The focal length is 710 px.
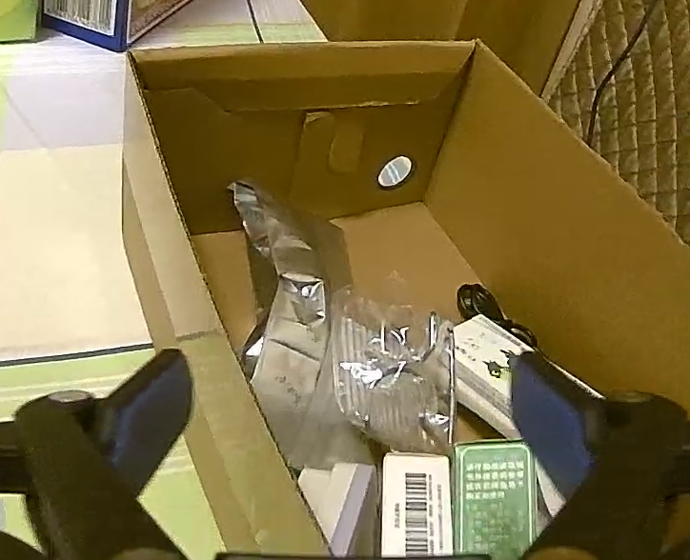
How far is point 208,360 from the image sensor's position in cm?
24.2

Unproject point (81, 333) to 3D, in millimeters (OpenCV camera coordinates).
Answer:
(-140, 31, 361)

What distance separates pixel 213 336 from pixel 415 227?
0.883 feet

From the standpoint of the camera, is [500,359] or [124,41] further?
[124,41]

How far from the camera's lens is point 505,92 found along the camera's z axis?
0.395 m

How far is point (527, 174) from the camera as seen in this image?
0.393m

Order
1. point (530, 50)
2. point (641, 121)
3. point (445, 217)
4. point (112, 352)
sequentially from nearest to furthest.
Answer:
point (112, 352)
point (445, 217)
point (641, 121)
point (530, 50)

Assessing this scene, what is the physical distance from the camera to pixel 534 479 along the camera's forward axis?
24.9 centimetres

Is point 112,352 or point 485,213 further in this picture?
point 485,213

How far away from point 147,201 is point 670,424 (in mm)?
257

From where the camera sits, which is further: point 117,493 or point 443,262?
point 443,262

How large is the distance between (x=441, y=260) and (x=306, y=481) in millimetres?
226

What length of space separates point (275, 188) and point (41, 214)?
147mm

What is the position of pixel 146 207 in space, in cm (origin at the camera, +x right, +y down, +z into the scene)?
(-8.8, -3.1, 30.6)

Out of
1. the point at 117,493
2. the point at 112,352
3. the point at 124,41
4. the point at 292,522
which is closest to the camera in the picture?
the point at 117,493

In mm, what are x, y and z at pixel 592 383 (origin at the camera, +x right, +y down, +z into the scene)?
(136, 60, 377)

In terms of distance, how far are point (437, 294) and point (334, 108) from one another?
132 millimetres

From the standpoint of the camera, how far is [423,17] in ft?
2.783

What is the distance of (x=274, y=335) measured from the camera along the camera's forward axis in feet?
1.021

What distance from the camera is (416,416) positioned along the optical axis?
30.2 centimetres

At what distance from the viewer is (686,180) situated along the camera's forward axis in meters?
0.743

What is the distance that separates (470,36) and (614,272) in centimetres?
64.1

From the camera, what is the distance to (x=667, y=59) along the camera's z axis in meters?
0.745
